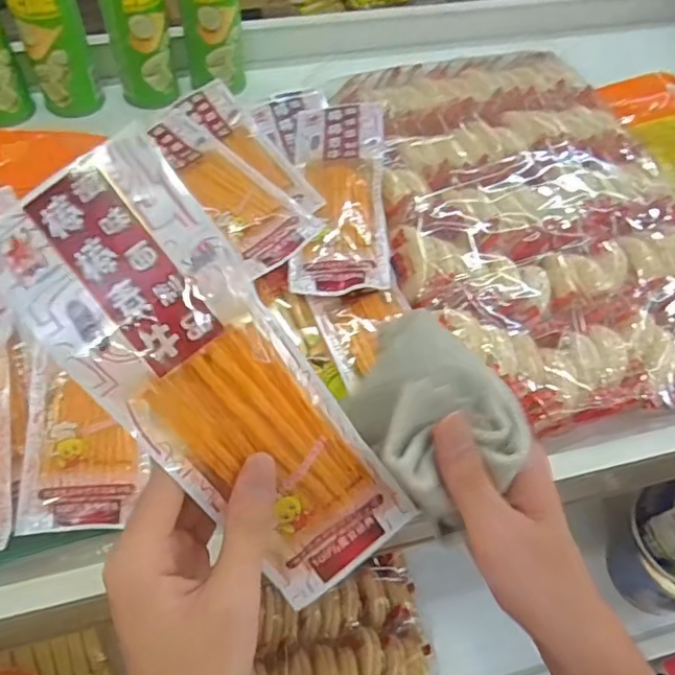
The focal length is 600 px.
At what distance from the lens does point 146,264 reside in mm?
245

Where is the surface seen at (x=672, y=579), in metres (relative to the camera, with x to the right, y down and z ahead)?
(0.348, 0.251, 0.610)

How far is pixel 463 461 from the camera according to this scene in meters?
0.28

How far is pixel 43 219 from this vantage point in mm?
242

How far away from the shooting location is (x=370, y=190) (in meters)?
0.55

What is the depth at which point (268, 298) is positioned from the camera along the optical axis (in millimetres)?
514

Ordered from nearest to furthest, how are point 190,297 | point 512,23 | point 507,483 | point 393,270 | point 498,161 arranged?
point 190,297 < point 507,483 < point 393,270 < point 498,161 < point 512,23

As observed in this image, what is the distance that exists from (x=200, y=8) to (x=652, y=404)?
0.60m

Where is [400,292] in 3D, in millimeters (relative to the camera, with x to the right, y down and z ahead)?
(54, -38, 521)

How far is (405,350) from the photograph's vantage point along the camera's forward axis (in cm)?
31.1

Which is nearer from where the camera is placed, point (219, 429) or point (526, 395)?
point (219, 429)

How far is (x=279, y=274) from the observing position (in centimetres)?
52.0

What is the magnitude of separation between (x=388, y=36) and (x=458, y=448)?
3.755 ft

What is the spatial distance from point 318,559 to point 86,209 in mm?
200

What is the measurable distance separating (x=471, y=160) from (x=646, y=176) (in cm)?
16.9

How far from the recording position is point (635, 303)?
0.50 m

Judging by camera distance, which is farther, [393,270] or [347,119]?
[347,119]

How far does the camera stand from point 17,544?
368 mm

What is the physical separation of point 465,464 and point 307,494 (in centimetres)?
7.8

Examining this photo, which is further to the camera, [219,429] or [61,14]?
[61,14]

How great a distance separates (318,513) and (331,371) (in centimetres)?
18.7

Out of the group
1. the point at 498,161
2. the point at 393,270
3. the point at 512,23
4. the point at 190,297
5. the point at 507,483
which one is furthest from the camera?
the point at 512,23

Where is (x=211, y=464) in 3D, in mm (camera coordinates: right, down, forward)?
(-57, 57, 268)
